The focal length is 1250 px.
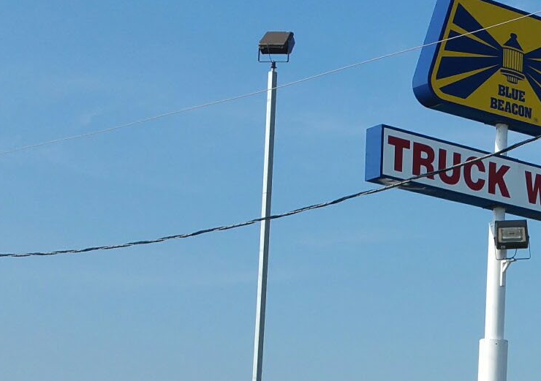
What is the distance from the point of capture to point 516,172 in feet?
63.5

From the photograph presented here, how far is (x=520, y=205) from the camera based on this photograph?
1924 cm

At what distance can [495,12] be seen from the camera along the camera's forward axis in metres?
19.7

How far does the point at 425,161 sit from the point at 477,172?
3.08ft

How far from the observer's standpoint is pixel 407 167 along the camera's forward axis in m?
18.4

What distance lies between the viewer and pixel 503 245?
18.2 m

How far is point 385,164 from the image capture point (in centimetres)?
1822

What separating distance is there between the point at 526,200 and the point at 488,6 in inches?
122

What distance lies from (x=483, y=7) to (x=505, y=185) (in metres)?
2.80

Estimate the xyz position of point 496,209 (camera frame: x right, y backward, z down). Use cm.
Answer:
(347, -1910, 28)

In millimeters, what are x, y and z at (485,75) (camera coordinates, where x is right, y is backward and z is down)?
(3324, -19297, -1780)

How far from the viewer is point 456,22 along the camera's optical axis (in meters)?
19.2

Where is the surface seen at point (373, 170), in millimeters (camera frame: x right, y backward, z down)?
(1495, -18232, -301)

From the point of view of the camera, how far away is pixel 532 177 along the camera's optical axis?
19.6 meters

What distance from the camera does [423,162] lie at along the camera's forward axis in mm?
18474
